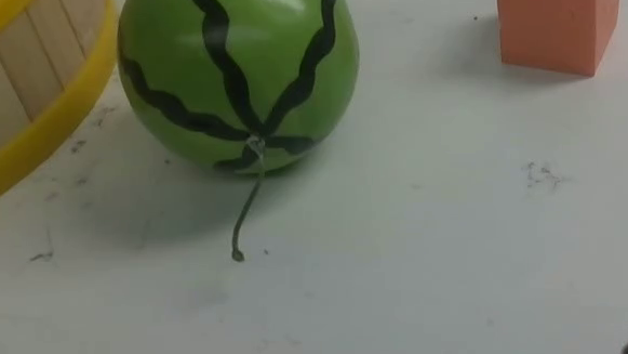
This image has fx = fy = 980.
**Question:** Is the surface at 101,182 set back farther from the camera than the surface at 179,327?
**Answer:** yep

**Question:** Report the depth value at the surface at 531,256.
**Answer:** 273 millimetres

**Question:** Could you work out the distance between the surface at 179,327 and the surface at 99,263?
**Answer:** 42 millimetres

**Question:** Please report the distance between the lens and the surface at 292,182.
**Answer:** 318 millimetres

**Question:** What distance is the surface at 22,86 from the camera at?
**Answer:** 339 millimetres

